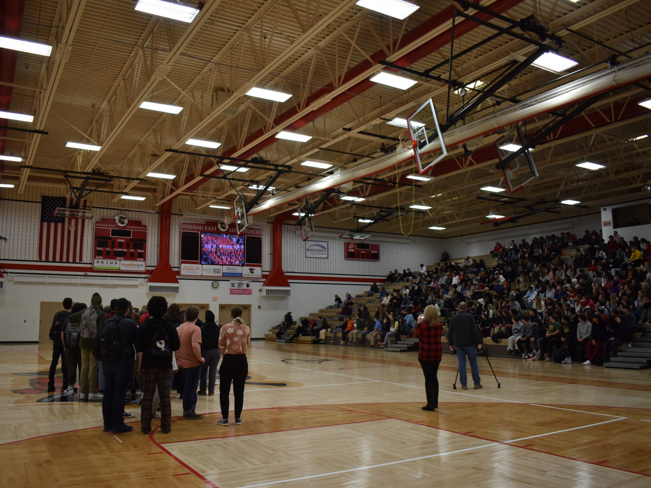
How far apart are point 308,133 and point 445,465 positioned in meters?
12.0

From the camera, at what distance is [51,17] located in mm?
10714

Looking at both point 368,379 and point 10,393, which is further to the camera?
point 368,379

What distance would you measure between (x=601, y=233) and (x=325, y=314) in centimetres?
1492

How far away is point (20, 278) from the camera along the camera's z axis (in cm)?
2243

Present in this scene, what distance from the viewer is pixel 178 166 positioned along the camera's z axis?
21759mm

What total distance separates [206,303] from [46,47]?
60.5ft

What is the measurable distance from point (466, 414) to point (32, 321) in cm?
2180

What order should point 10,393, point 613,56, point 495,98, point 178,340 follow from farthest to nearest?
1. point 495,98
2. point 613,56
3. point 10,393
4. point 178,340

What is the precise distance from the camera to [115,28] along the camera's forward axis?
36.4ft

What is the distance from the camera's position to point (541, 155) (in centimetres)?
2007

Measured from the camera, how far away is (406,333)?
2133 cm

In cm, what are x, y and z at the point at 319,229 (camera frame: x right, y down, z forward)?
(-34, -88, 3044)

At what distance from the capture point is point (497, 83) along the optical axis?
10.7 metres

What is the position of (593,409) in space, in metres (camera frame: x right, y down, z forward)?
(3.87, 2.40, 7.39)

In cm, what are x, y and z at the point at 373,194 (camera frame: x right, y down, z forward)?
(221, -230, 2331)

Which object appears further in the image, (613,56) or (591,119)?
(591,119)

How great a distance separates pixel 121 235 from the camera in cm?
2467

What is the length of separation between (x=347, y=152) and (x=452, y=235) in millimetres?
19456

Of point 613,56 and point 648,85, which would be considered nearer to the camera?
point 613,56

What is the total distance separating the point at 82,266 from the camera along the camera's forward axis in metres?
23.7

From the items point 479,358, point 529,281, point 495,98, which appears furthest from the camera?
point 529,281

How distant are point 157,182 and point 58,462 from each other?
2103 centimetres
